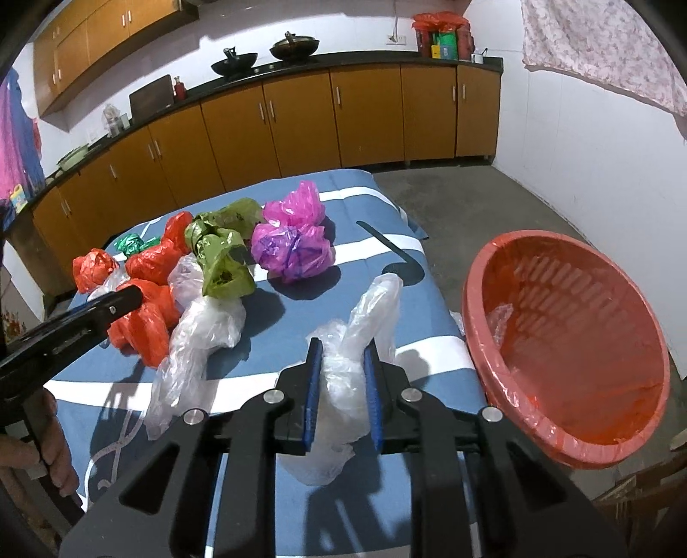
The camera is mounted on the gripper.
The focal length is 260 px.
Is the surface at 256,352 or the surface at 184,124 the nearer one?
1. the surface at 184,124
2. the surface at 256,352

2.

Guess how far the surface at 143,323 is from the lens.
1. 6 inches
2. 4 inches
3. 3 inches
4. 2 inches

1.

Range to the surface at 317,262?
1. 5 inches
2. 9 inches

2.

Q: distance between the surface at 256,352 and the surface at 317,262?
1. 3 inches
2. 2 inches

1.

